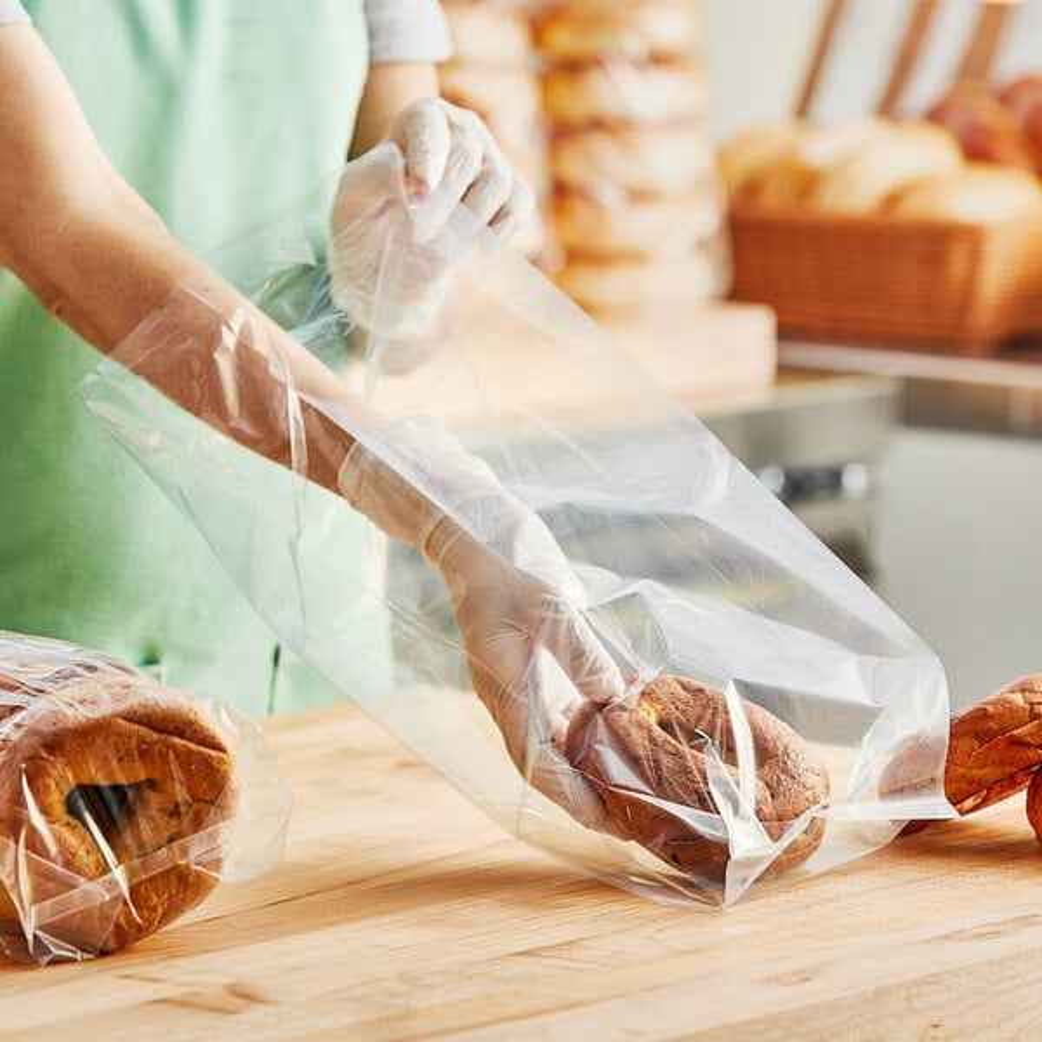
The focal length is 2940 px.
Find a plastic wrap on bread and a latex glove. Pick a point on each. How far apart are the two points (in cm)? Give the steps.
Plastic wrap on bread: pixel (561, 535), depth ≈ 125.1 cm
Latex glove: pixel (494, 598), depth ≈ 120.6 cm
Offset across the image ≈ 3.8 cm
Depth offset = 125.1 - 120.6 = 4.5 cm
Straight-line distance = √(offset across the image² + depth offset²) = √(3.8² + 4.5²) = 5.9 cm
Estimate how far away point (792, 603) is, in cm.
125.2
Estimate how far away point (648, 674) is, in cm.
120.2
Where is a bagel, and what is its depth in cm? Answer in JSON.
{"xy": [679, 766], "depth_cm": 118.3}
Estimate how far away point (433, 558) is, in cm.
123.5
